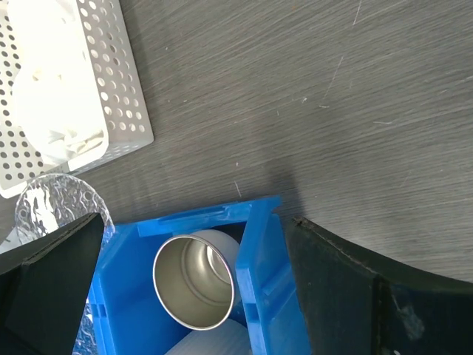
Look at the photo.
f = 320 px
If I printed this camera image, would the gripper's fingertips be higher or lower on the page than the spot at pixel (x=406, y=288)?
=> higher
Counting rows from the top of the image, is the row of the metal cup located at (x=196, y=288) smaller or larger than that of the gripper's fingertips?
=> larger
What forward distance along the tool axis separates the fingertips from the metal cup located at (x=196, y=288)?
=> 0.031 metres
